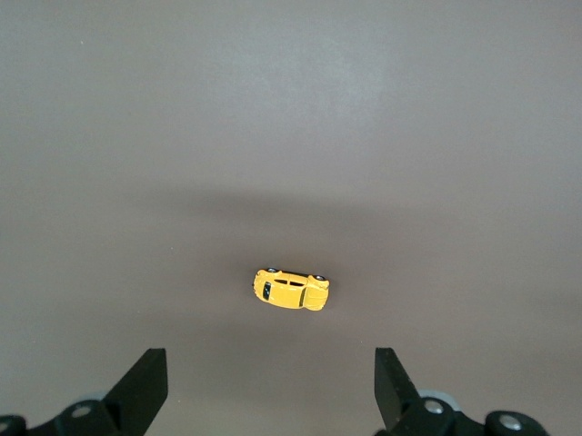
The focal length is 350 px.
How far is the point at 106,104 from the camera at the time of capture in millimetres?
458

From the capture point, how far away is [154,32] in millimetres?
435

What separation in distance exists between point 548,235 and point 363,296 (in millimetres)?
272

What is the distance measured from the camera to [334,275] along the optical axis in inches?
20.07

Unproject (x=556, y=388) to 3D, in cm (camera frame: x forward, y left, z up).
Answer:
(54.9, -41.2, -26.1)

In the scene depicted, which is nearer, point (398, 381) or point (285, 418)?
point (398, 381)

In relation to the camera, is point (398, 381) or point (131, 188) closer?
point (398, 381)

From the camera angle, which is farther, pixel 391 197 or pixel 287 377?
pixel 287 377

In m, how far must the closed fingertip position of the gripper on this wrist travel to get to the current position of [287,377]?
0.428

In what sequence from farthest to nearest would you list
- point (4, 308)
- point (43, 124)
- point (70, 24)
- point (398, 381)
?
1. point (4, 308)
2. point (43, 124)
3. point (70, 24)
4. point (398, 381)

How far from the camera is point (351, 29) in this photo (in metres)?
0.431

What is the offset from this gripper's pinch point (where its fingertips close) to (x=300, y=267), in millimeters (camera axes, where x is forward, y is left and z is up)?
(344, -20, -3)

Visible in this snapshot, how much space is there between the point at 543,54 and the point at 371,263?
0.341 m

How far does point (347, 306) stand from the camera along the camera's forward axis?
521 mm

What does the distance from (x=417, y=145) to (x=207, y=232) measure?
0.310 meters

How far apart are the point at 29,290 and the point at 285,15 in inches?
20.97

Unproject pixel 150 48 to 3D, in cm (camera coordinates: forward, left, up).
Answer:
(44.0, 18.1, 21.9)

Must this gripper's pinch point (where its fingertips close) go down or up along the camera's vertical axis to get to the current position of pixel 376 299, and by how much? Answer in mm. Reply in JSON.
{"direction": "down", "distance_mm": 52}

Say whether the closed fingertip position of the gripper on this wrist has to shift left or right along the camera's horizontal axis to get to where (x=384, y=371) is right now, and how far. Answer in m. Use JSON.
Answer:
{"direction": "right", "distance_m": 0.045}

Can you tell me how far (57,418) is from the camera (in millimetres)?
100

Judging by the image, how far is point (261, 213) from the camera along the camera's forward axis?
1.607ft

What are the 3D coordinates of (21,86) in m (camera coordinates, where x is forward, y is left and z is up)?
(0.454, 0.354, 0.176)

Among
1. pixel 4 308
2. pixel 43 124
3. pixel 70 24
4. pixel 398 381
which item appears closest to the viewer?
pixel 398 381

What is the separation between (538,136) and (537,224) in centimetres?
12.1

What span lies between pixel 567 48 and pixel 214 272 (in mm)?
542

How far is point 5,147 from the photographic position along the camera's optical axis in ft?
1.552

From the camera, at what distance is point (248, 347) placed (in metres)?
0.540
